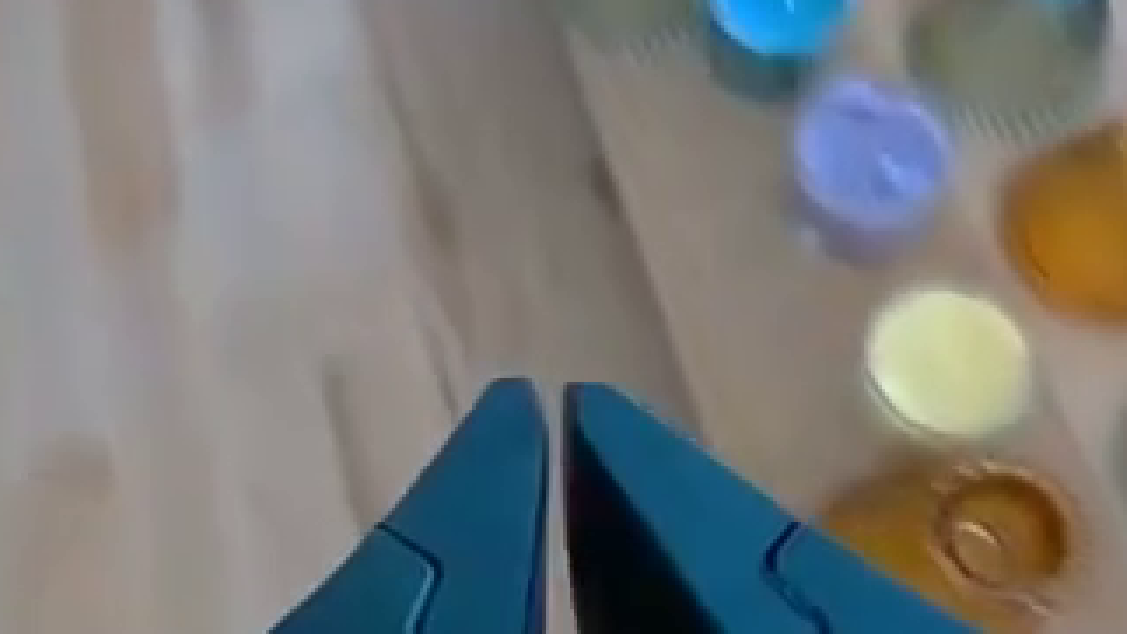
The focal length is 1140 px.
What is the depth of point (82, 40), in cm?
53.9
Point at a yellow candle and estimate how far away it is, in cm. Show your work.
Location: (950, 355)
Edge pixels: (869, 364), (1030, 364)
Apparent span = 1030 - 869 = 161 px
Actual span ≈ 4.8 cm
Depth = focal length × actual span / apparent span = 1140 × 4.8 / 161 = 34.0 cm
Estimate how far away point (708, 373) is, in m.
0.389
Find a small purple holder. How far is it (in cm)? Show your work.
Location: (873, 148)
Edge pixels: (875, 82), (875, 260)
Apparent span = 260 - 82 = 178 px
Actual span ≈ 6.0 cm
Depth = focal length × actual span / apparent span = 1140 × 6.0 / 178 = 38.4 cm
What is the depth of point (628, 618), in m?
0.084
